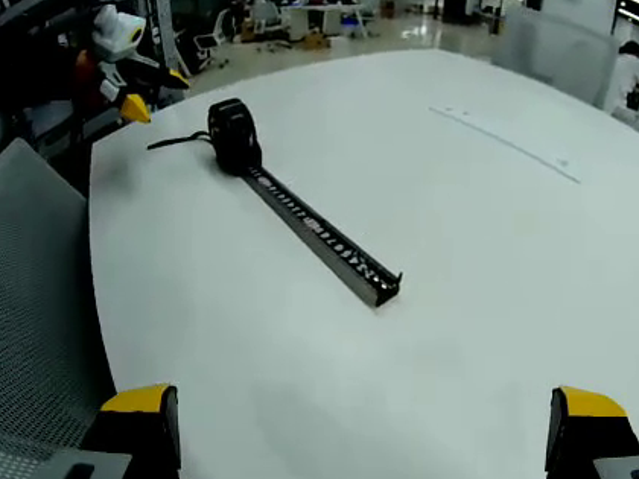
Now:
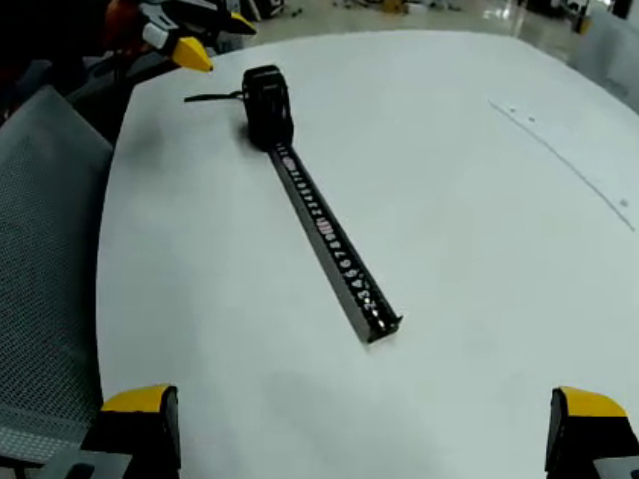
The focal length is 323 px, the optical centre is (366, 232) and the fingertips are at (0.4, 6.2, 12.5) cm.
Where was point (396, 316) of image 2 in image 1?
[396, 277]
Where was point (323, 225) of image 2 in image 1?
[310, 223]
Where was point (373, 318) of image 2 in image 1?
[376, 283]
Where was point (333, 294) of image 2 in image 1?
[332, 273]
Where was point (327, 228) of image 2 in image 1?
[314, 224]
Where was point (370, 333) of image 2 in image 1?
[376, 296]
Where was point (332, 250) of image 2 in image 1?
[324, 239]
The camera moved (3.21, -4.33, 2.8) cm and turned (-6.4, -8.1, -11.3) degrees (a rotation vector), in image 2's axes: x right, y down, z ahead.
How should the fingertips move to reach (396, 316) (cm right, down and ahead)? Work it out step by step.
In image 1: (396, 277)
Lens distortion: small
Corrected for the turn = (396, 277) rotated by (6.4, 8.1, 11.3) degrees = (436, 251)
Disparity in y = 251 - 316 = -65 px
Pixels from centre = 251 - 232 = 19 px
Depth = (focal length * move down - pixels from centre * move ahead) / disparity = (323 * (-4.33) - 19 * 2.8) / (-65) = (-1398.59 - 53.2) / (-65) = -1451.79 / (-65) = 22.3 cm
Right of the camera: about 2.1 cm
Down from the camera: about 6.0 cm
Offset = (right, down, depth) - fingertips = (2.1, 6.0, 22.3) - (0.4, 6.2, 12.5) = (1.7, -0.2, 9.8) cm
Would closing now pinch that exact spot? no
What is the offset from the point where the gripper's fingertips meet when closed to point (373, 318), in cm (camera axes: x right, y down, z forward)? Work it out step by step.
In image 1: (376, 283)
Lens distortion: small
Corrected for the turn = (376, 283) rotated by (6.4, 8.1, 11.3) degrees = (415, 253)
Disparity in y = 253 - 318 = -65 px
Pixels from centre = 253 - 232 = 21 px
Depth = (focal length * move down - pixels from centre * move ahead) / disparity = (323 * (-4.33) - 21 * 2.8) / (-65) = (-1398.59 - 58.8) / (-65) = -1457.39 / (-65) = 22.4 cm
Right of the camera = (x - centre x) * depth / focal length = (373 - 366) * 22.4 / 323 = 0.5 cm
Down from the camera = (y - centre y) * depth / focal length = (318 - 232) * 22.4 / 323 = 6.0 cm
Offset = (right, down, depth) - fingertips = (0.5, 6.0, 22.4) - (0.4, 6.2, 12.5) = (0.1, -0.2, 9.9) cm
Would closing now pinch that exact spot? no
